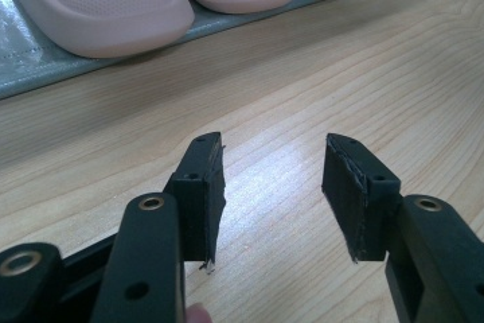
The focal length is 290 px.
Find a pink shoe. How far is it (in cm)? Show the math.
Position in the image: (101, 28)
Endpoints: (41, 28), (187, 28)
Size in pixels = 187 - 41 = 146 px
Real size ≈ 8.1 cm
Depth = focal length · real size / size in pixels = 290 · 8.1 / 146 = 16.1 cm
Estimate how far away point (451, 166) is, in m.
0.194
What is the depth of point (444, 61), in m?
0.264
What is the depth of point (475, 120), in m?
0.225
